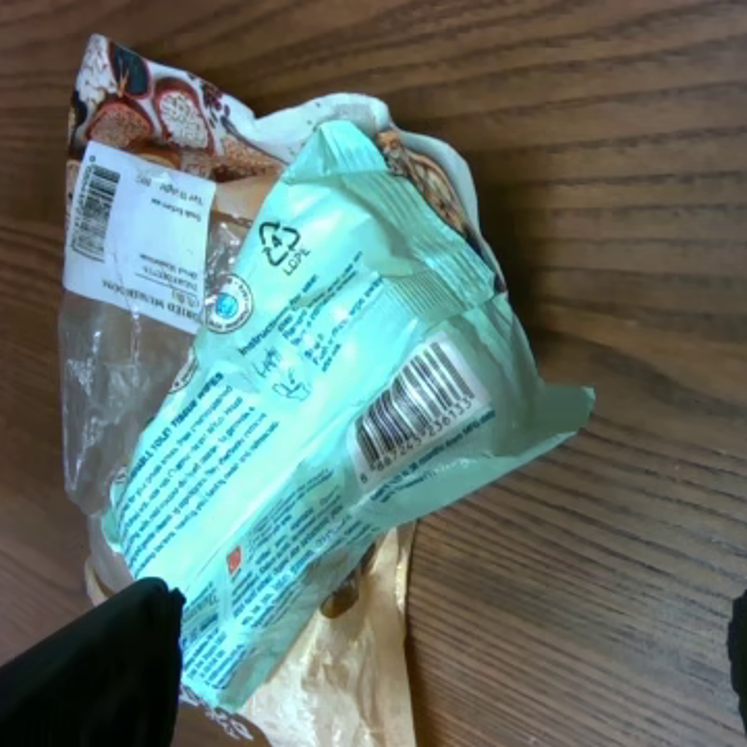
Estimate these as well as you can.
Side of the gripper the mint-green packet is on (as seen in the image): left
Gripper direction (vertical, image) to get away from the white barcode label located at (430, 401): down.
